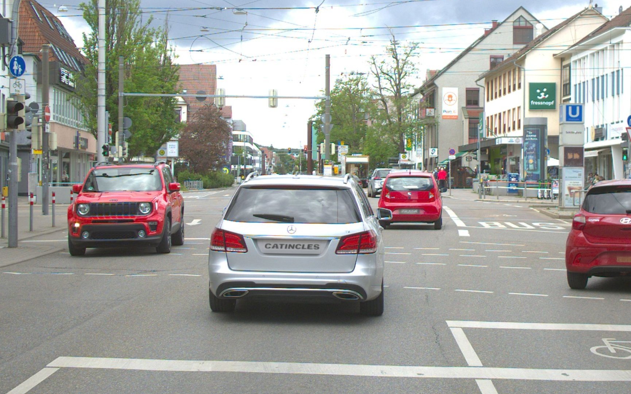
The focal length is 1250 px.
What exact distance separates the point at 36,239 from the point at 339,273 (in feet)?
55.4

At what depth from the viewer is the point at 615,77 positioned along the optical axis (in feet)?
260

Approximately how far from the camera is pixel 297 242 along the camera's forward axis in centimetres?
1186

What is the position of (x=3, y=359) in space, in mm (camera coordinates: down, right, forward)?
(1305, -2520, 10102)

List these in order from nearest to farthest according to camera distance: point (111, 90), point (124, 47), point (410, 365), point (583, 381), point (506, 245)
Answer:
point (583, 381), point (410, 365), point (506, 245), point (111, 90), point (124, 47)

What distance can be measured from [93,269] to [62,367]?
1007 centimetres

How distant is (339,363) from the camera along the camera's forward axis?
1004 cm

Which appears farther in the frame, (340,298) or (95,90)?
(95,90)

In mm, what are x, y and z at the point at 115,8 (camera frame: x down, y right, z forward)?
(-10813, -11537, 71982)

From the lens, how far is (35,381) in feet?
29.1

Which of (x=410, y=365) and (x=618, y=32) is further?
(x=618, y=32)

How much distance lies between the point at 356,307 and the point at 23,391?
410 cm

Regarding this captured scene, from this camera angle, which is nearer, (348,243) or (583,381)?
(583,381)

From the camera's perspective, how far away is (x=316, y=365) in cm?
1001

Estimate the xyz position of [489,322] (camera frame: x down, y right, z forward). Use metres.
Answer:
(1.31, 1.82, 13.05)

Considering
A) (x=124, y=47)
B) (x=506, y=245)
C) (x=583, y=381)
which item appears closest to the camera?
(x=583, y=381)

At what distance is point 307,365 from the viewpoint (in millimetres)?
9983

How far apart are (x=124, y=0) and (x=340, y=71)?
53.0 ft

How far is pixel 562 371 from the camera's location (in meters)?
10.0

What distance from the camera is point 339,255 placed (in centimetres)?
1187

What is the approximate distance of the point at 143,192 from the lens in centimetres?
2279

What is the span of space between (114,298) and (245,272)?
3.37 meters

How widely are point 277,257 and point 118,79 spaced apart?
64.7 metres
